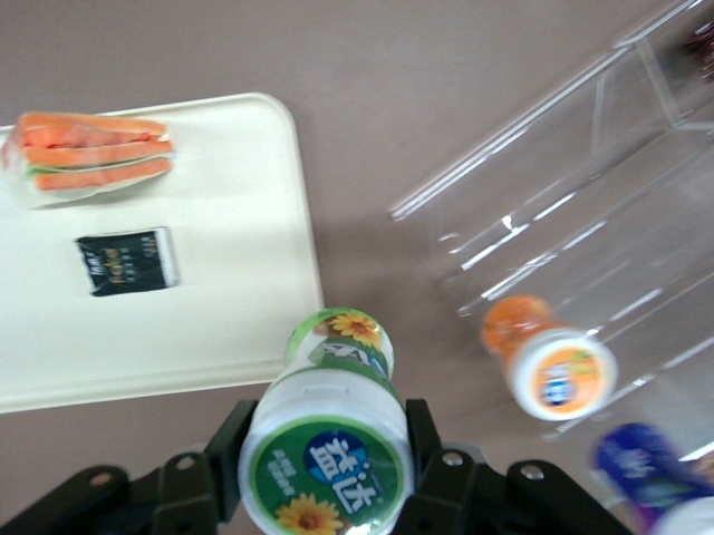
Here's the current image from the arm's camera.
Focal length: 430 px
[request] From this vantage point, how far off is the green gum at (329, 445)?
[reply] 125 mm
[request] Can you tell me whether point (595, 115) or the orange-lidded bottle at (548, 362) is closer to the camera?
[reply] the orange-lidded bottle at (548, 362)
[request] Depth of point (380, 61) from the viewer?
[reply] 364 mm
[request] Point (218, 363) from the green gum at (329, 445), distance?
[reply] 336 mm
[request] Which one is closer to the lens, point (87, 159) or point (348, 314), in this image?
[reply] point (348, 314)
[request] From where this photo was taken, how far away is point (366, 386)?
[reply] 137 mm
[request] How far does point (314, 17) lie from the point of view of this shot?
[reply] 355 mm
